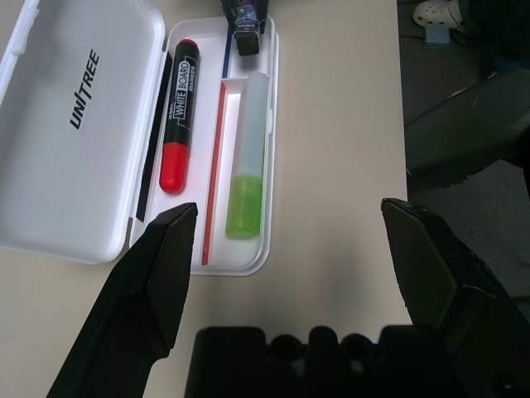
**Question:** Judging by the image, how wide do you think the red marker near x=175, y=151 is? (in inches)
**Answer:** 0.6 in

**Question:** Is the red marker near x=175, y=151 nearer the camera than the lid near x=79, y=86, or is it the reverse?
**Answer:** the lid

